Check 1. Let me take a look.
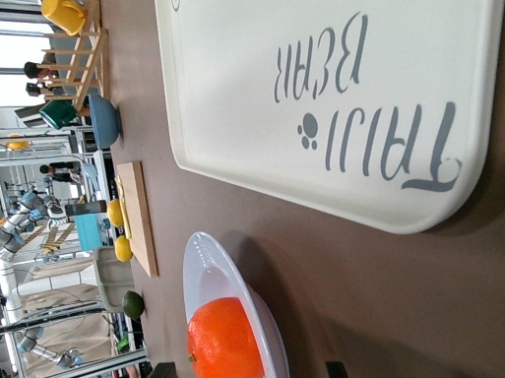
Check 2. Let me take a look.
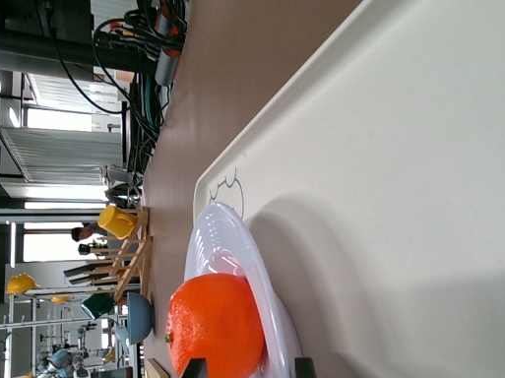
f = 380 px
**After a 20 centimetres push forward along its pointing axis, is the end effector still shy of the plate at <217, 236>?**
nope

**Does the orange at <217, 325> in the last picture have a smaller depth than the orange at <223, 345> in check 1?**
yep

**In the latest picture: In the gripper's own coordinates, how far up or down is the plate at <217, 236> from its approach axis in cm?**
5.0 centimetres up

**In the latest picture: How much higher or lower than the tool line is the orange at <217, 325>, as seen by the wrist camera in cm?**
0.4 centimetres up

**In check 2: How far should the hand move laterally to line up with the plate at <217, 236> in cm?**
2.7 centimetres to the left

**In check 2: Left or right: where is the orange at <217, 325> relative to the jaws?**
left

